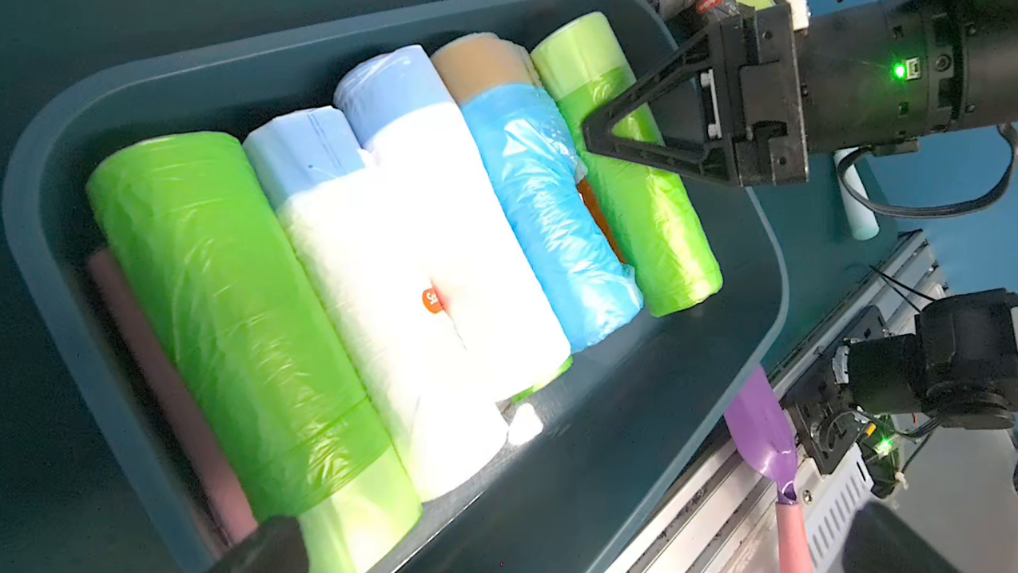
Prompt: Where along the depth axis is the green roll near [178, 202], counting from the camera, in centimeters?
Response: 16.6 centimeters.

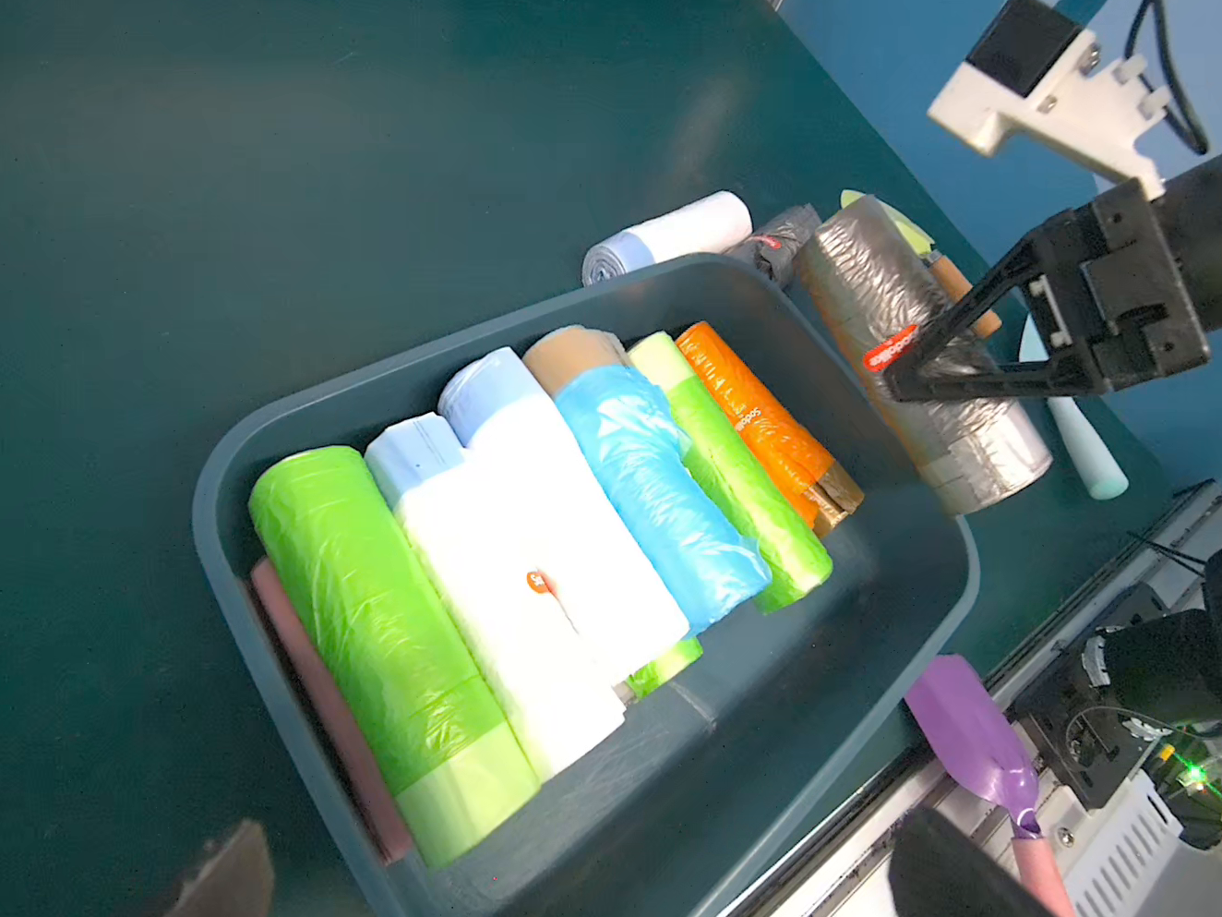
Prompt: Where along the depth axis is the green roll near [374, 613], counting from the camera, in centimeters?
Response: 21.6 centimeters.

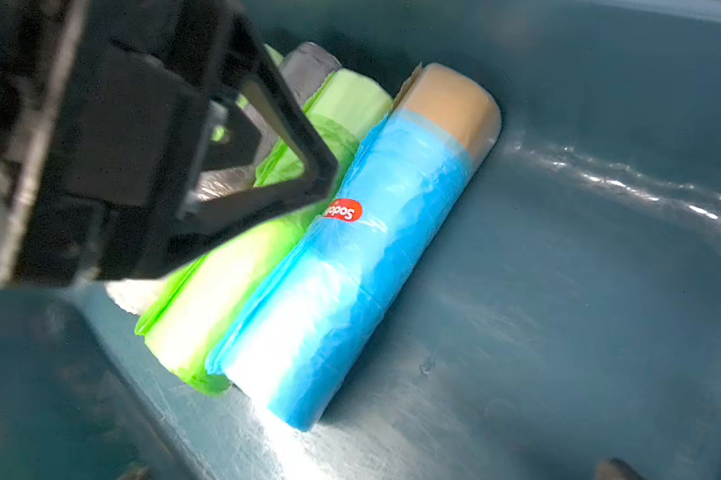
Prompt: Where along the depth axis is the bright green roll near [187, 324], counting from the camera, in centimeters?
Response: 18.6 centimeters.

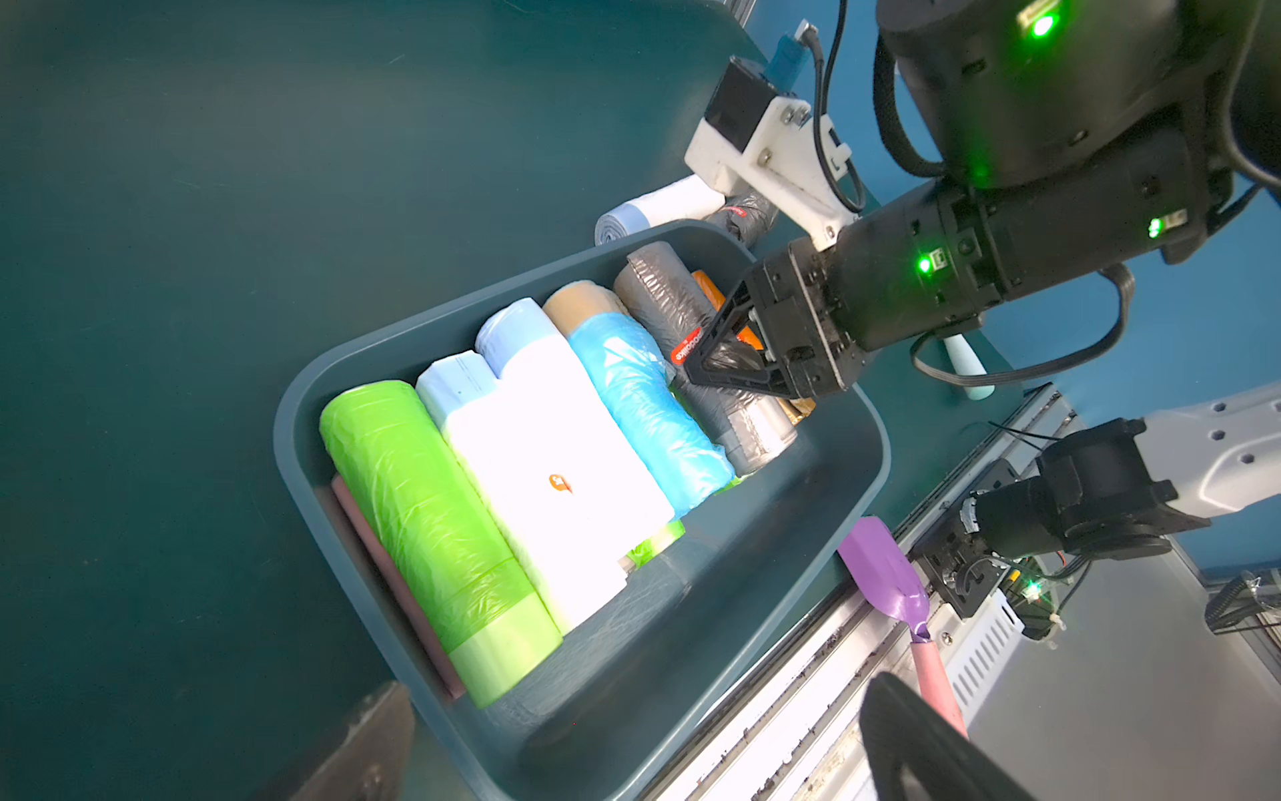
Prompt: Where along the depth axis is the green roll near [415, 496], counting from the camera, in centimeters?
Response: 19.8 centimeters.

